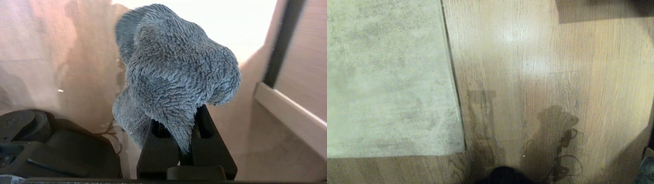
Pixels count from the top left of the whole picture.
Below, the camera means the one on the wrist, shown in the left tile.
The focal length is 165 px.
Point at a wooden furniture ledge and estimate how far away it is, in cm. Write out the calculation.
Position in the image: (286, 110)
Edge pixels: (287, 127), (305, 108)
Apparent span = sqrt((305 - 287)^2 + (127 - 108)^2) = 26 px
Actual span: about 6.4 cm
Distance = focal length * actual span / apparent span = 165 * 6.4 / 26 = 40.6 cm
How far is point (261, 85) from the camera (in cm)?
50.3
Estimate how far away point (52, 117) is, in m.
0.50
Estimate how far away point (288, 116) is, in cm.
41.3
